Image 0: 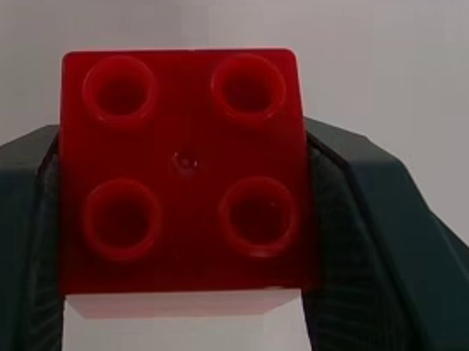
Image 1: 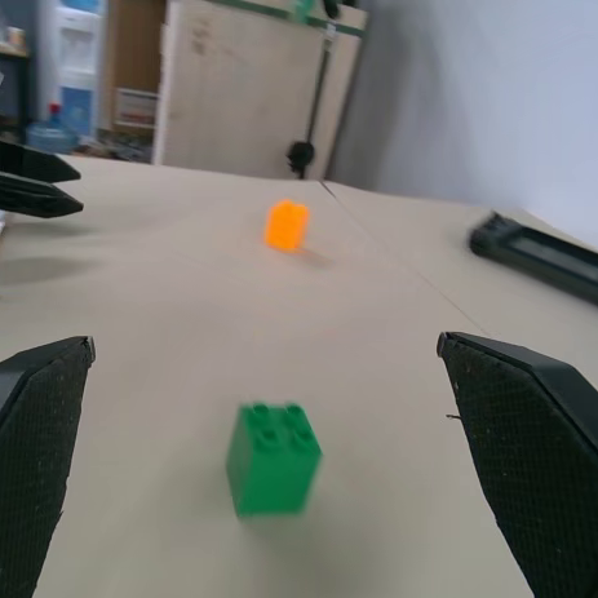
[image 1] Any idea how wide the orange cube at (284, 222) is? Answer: 4.0 centimetres.
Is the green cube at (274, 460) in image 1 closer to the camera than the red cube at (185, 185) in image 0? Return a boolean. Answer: False
